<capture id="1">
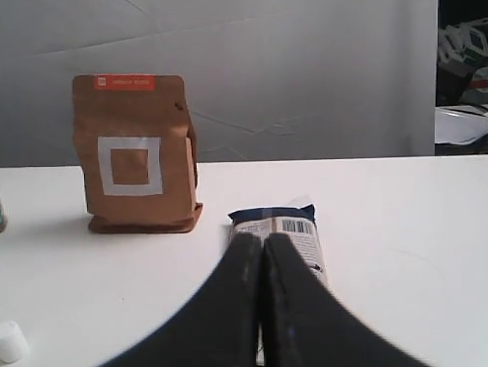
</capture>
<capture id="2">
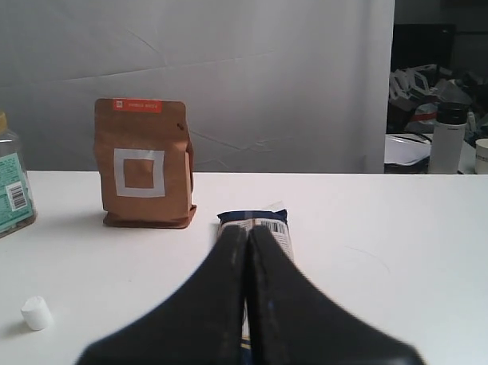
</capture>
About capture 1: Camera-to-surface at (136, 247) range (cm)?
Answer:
55.6
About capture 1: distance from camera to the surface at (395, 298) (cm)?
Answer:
44.9
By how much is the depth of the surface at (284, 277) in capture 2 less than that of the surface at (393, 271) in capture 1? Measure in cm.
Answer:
39.8
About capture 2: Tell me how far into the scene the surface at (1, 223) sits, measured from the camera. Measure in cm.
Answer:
54.9
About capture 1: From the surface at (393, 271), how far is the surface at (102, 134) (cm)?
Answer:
34.3
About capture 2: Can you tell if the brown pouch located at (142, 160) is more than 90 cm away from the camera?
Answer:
no
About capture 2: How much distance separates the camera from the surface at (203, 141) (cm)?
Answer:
100.8
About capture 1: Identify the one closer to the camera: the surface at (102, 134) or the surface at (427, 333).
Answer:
surface at (427, 333)
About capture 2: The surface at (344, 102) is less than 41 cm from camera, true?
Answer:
no
